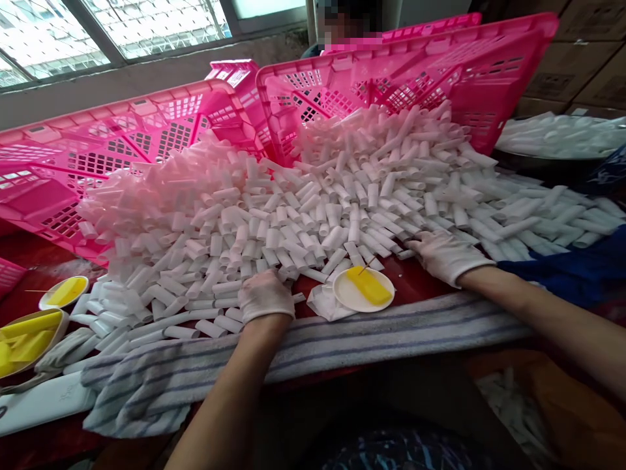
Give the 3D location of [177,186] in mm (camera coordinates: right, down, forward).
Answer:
(-308, -145, 451)

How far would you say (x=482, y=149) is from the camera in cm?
47.2

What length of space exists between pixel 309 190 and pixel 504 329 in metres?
0.44

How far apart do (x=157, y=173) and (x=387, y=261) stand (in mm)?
567

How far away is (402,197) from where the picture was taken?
0.45 m

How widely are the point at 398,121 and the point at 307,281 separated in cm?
55.2

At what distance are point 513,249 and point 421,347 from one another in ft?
0.96

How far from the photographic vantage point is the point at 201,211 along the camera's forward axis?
1.419ft

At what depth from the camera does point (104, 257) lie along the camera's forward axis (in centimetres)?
41.4

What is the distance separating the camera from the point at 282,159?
1.672 feet

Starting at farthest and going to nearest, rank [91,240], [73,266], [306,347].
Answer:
[73,266] → [91,240] → [306,347]

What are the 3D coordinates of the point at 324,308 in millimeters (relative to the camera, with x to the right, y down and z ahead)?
(19, 167, 352)

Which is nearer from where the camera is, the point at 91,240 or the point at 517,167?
the point at 91,240

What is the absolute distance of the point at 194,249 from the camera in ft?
1.33

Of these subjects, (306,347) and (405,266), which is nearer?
(306,347)

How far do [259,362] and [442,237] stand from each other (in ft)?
1.20

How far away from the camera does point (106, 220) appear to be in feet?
1.41

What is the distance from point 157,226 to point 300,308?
390 millimetres

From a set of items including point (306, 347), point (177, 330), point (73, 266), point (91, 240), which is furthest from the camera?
point (73, 266)

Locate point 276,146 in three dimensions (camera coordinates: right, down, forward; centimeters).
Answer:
(-8.7, -27.6, 48.3)

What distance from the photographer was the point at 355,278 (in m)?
0.37

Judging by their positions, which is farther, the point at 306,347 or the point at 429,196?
the point at 429,196

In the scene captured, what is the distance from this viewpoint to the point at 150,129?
0.46 metres
